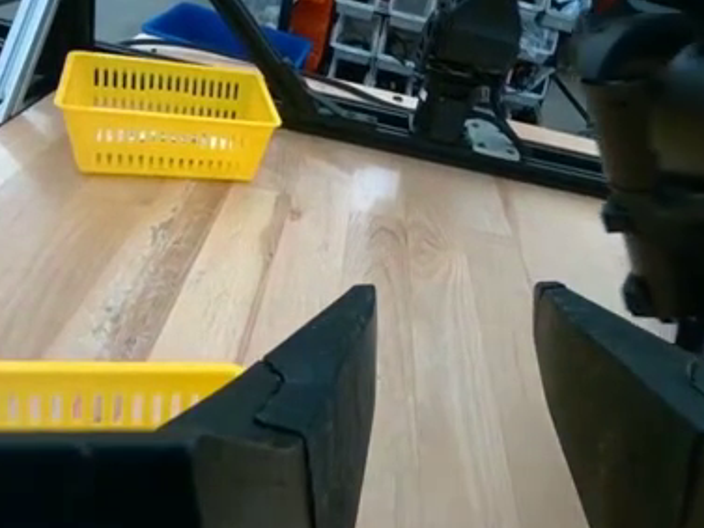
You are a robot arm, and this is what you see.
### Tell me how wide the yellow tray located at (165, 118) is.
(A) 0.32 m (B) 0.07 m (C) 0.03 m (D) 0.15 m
D

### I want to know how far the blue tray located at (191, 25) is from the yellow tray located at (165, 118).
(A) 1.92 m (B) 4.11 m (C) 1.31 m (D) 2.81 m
A

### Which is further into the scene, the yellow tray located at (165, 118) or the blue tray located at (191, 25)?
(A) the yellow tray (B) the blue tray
B

